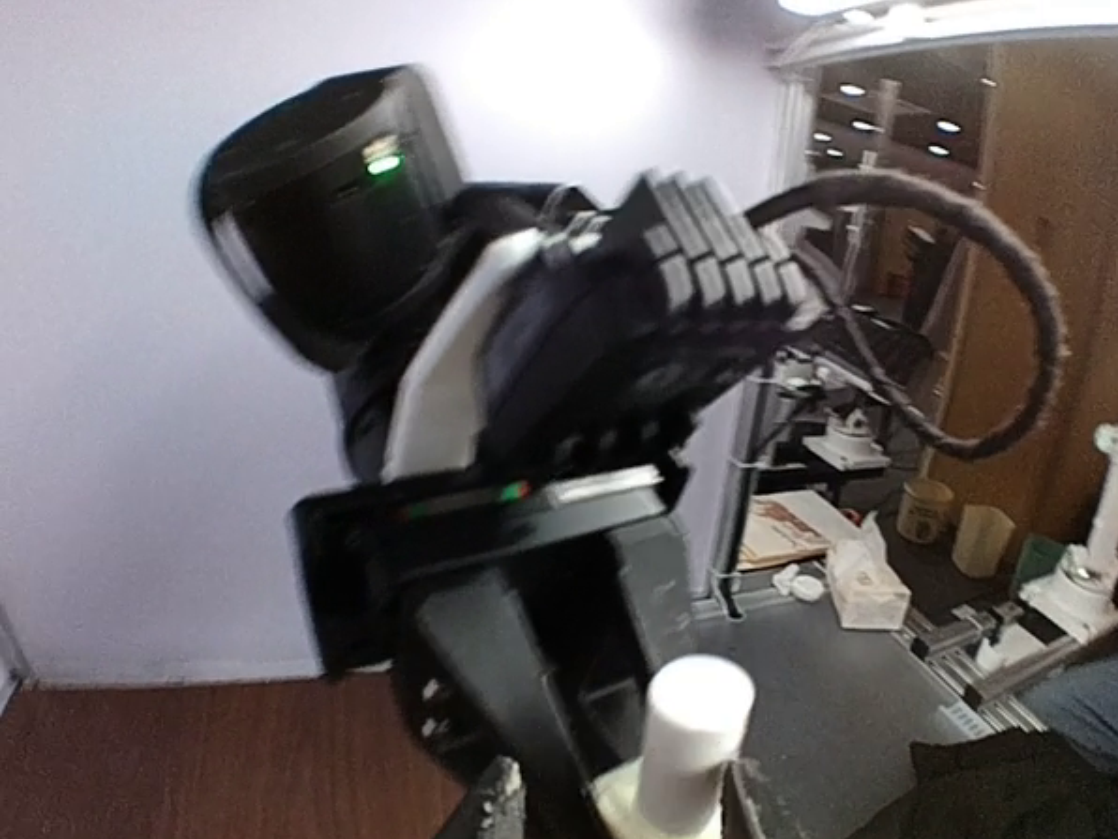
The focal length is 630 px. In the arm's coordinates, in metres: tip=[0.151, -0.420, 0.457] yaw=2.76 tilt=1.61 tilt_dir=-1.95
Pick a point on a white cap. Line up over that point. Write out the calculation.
White cap: pixel (698, 697)
Spot straight below the gripper: (623, 798)
Error right in the picture: about 0.009 m
Error up in the picture: about 0.004 m
Picture right, in the arm's axes = (cos(yaw), sin(yaw)) = (cos(2.76), sin(2.76)) = (-0.928, 0.372)
Picture up, in the arm's axes = (-sin(yaw), cos(yaw)) = (-0.372, -0.928)
Move = error right * picture right + error up * picture up = 0.009 * (-0.928, 0.372) + 0.004 * (-0.372, -0.928) = (-0.010, 0.000) m
Target = tip + move = (0.151, -0.420) + (-0.010, 0.000) = (0.141, -0.420) m
Length of the move = sqrt((-0.010)^2 + 0.000^2) = 0.010 m
Lined up before moving (within 0.02 m)? 0.010 < 0.02, so yes
